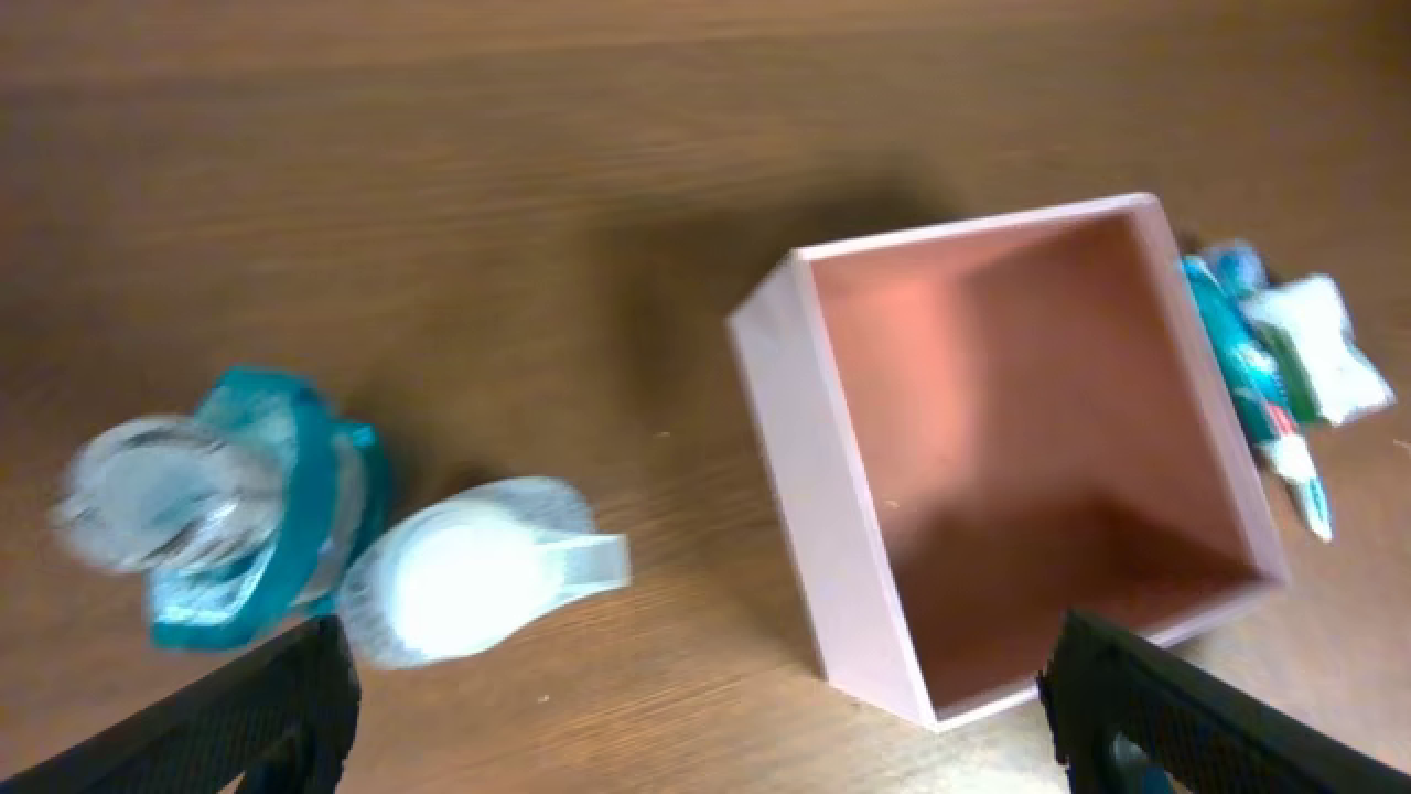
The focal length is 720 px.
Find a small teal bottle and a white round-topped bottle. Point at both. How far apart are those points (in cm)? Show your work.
Small teal bottle: pixel (223, 519), depth ≈ 15.5 cm
White round-topped bottle: pixel (475, 578), depth ≈ 16.9 cm
Gap across the image ≈ 5.4 cm
Depth gap = 16.9 − 15.5 = 1.4 cm
Straight-line distance = √(gap across the image² + depth gap²) = √(5.4² + 1.4²) = 5.6 cm
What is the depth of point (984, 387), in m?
0.41
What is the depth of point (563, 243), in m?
0.36
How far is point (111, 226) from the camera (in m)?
0.31
